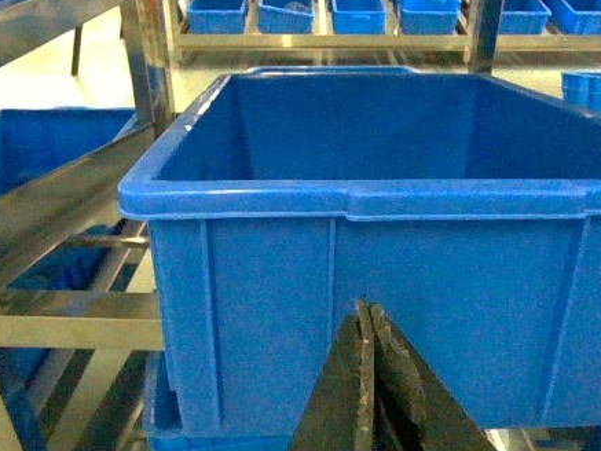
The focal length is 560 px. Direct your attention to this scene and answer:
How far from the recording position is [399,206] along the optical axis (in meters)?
0.275

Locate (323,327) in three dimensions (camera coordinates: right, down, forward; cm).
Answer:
(1.4, 5.9, 31.9)

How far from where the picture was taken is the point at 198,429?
353 mm

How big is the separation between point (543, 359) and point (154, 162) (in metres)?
0.260

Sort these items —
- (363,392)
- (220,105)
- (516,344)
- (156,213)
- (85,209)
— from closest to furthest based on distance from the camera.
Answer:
(363,392)
(156,213)
(516,344)
(220,105)
(85,209)

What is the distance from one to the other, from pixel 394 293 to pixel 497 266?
5.9 centimetres

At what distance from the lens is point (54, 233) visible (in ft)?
2.378

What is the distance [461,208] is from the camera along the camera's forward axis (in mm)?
275

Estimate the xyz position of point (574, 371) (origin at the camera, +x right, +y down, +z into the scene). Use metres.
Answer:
(0.170, 0.091, 0.340)

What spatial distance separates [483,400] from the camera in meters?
0.350

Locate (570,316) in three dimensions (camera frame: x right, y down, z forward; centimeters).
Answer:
(15.9, 5.4, 32.1)

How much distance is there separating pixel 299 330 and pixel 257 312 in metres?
0.026

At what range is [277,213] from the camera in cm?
27.8

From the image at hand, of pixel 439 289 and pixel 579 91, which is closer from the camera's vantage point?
pixel 439 289

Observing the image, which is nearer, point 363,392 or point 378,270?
point 363,392

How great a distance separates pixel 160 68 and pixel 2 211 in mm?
582

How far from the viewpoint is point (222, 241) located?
0.291m

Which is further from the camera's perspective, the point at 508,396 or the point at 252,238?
the point at 508,396

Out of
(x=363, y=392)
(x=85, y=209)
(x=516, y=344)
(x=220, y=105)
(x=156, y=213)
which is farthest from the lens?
(x=85, y=209)

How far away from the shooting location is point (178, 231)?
0.286 m

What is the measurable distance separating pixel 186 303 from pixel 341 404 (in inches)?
9.56

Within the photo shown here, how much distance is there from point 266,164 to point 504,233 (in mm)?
502

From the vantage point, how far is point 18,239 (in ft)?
2.133
